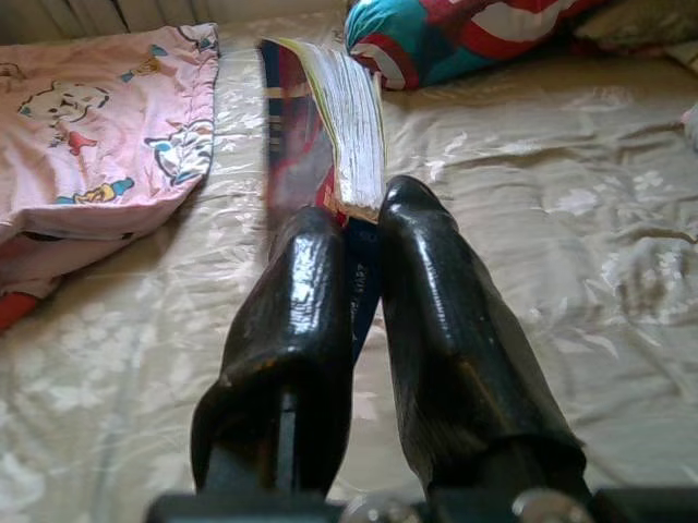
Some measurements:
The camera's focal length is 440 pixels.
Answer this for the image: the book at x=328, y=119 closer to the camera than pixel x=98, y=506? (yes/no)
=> yes
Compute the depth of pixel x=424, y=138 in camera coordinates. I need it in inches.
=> approximately 30.2 inches
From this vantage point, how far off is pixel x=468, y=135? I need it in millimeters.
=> approximately 760 millimeters
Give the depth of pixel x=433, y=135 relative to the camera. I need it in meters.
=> approximately 0.769 meters
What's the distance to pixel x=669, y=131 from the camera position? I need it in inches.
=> approximately 28.0 inches
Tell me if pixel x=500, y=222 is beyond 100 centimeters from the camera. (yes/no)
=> no
